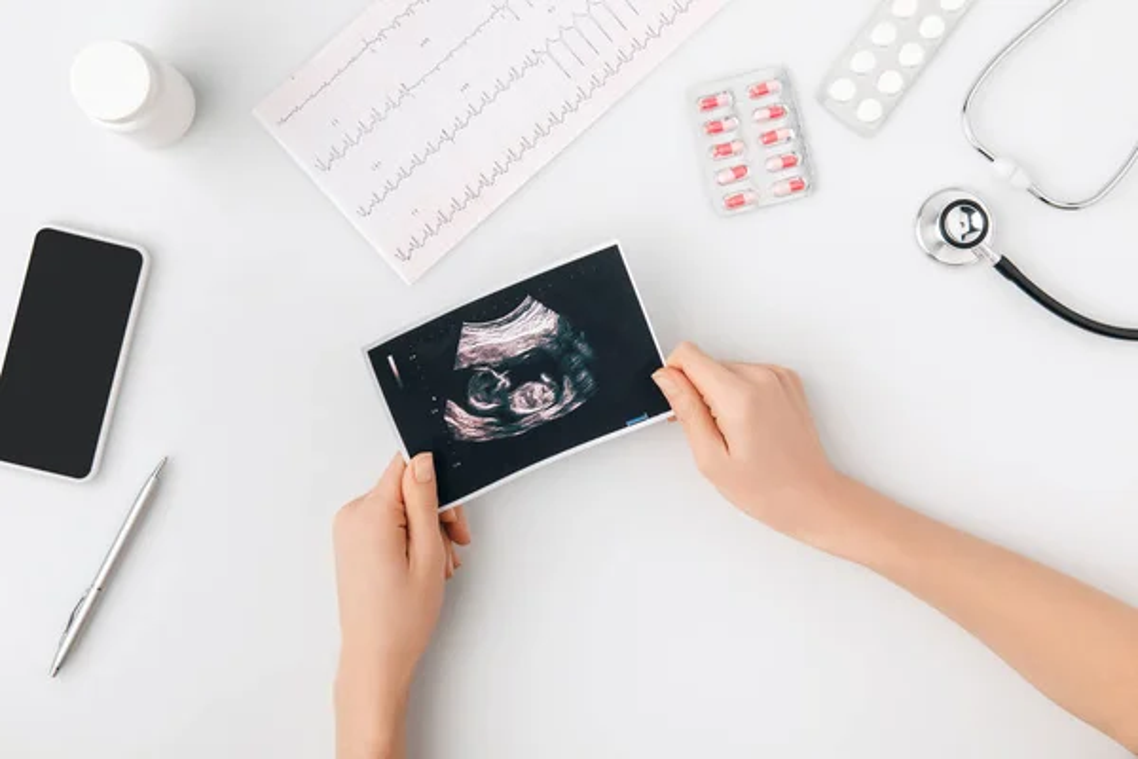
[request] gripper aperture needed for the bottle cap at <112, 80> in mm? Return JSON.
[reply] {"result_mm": 43}
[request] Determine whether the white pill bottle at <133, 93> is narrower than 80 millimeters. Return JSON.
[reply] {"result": true}
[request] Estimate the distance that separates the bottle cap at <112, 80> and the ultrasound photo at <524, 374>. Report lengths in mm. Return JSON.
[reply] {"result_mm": 266}
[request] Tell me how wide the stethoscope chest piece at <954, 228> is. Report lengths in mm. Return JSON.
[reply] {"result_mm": 41}
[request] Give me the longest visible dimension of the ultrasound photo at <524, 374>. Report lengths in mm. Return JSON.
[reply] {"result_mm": 147}
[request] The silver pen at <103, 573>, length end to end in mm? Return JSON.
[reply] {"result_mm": 137}
